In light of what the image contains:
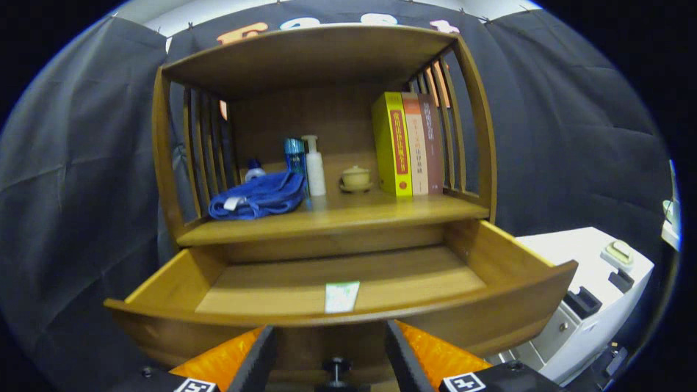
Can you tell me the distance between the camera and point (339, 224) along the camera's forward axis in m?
0.365

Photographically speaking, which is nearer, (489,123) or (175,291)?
(175,291)

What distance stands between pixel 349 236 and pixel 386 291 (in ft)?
0.581

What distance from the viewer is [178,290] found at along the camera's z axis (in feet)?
0.936

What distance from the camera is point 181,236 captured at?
1.191 feet

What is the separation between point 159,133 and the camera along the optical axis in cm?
32.3

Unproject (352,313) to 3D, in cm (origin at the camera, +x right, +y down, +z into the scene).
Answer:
(0.4, 10.3, 16.4)

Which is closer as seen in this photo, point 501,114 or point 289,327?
point 289,327

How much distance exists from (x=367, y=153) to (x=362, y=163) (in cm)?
4.0

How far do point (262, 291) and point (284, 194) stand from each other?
21.9 cm

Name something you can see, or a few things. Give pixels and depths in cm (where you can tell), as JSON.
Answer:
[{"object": "white pump bottle", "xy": [313, 167], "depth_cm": 66.6}, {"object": "countertop", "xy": [354, 219], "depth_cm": 37.9}, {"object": "small lidded cup", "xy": [356, 178], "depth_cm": 64.0}, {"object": "shelf roof", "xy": [310, 50]}, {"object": "blue cloth", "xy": [258, 196], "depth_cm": 46.2}, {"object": "white machine", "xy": [591, 286]}]

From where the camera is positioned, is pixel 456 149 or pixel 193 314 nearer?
pixel 193 314

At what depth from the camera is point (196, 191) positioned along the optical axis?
0.446 metres

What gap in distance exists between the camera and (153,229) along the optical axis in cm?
71.8

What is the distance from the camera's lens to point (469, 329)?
17.3 cm

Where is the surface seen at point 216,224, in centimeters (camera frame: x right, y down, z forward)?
(-26.9, 5.8, 43.5)

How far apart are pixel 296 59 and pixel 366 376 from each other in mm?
658

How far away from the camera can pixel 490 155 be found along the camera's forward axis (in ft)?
1.153
